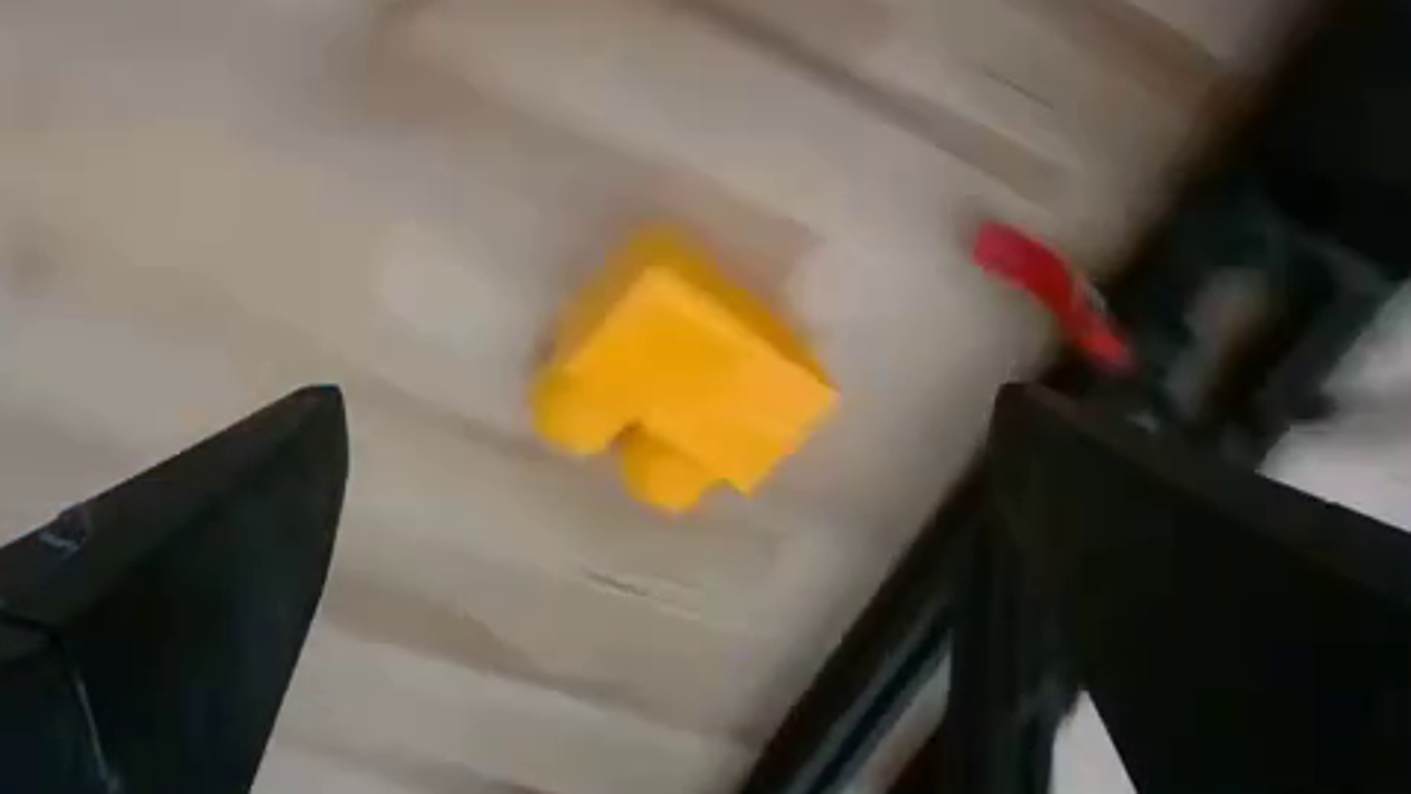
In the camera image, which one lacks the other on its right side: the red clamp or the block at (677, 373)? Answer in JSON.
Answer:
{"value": "the red clamp"}
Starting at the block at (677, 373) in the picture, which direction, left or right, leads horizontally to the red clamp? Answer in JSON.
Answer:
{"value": "right"}
